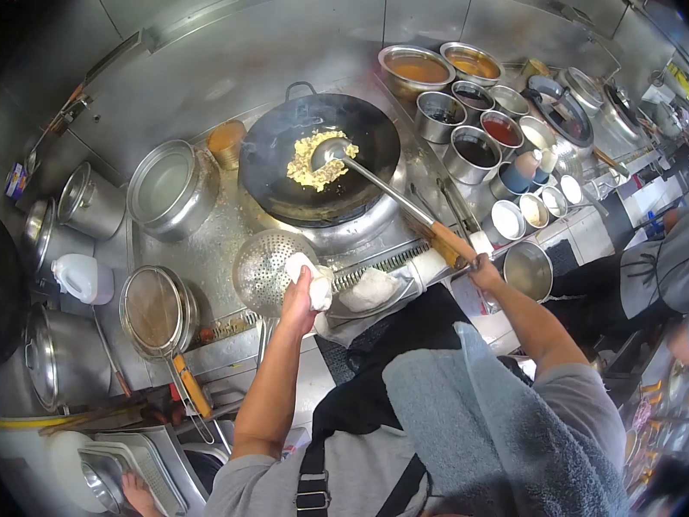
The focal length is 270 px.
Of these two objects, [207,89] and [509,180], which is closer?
[509,180]

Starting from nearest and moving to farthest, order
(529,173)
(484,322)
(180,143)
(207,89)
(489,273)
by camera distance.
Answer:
(489,273) → (529,173) → (180,143) → (207,89) → (484,322)

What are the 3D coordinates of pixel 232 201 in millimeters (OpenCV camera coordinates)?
(-398, -203, 864)

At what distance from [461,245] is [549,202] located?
0.552 m

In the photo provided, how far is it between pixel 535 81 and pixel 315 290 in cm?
152.1

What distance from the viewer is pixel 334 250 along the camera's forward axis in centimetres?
77.4

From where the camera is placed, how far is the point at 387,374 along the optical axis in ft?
1.104

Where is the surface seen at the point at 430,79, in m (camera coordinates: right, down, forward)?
(0.403, -0.863, 1.007)

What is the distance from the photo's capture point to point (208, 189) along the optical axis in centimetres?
82.0

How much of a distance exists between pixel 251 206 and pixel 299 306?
1.398ft

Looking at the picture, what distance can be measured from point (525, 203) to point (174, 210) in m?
1.148

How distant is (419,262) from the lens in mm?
719

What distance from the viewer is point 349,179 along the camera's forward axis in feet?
2.438

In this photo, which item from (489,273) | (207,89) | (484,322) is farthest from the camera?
(484,322)

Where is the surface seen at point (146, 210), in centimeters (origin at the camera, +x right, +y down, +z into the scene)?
(-73.1, -17.8, 76.0)

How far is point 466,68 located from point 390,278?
1063mm

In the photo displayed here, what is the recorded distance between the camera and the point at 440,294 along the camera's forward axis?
31.35 inches

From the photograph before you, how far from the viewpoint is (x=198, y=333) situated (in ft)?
2.522

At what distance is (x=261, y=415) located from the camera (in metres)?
0.372

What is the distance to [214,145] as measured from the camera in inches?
32.34

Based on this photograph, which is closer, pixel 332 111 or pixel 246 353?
pixel 246 353

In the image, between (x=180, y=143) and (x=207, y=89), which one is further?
(x=207, y=89)

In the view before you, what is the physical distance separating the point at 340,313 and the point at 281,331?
0.275m
